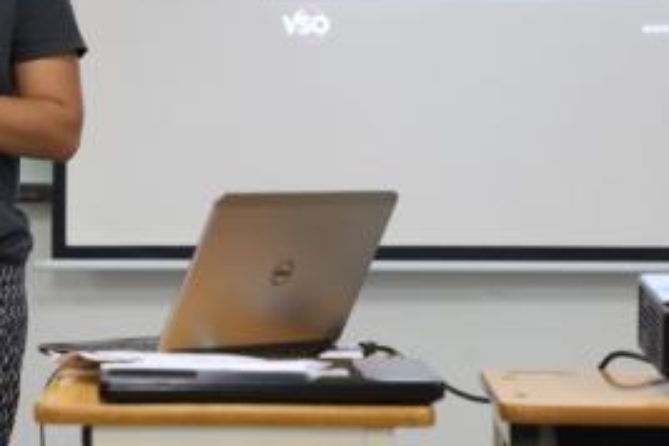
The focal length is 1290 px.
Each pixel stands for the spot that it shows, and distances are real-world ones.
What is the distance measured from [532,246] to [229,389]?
62.4 inches

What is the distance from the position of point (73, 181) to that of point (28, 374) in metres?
0.45

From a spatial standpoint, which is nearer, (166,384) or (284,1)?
(166,384)

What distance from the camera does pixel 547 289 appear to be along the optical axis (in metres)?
2.92

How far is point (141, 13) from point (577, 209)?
1.03 meters

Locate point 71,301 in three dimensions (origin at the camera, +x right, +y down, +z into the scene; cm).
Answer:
(-59, 18, 285)

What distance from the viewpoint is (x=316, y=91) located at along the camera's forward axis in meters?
2.80

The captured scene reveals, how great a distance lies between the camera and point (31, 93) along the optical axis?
161 cm

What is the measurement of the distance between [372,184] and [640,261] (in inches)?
23.1

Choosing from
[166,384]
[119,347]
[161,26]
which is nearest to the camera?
[166,384]

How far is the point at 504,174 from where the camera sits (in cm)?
283

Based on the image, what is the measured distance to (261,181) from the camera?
280 centimetres

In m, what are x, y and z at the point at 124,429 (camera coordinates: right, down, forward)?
(-0.22, 0.22, 1.35)

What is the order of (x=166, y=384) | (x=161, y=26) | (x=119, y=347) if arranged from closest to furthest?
1. (x=166, y=384)
2. (x=119, y=347)
3. (x=161, y=26)

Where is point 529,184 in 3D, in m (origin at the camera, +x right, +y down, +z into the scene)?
(0.42, -0.09, 2.84)

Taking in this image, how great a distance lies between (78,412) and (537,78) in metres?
1.74

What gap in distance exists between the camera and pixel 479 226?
2.83m

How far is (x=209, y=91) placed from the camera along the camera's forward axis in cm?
279

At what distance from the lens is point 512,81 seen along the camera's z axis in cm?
283

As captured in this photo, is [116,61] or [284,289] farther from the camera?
[116,61]

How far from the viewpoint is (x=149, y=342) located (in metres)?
1.68

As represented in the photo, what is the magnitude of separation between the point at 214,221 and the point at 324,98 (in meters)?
1.47
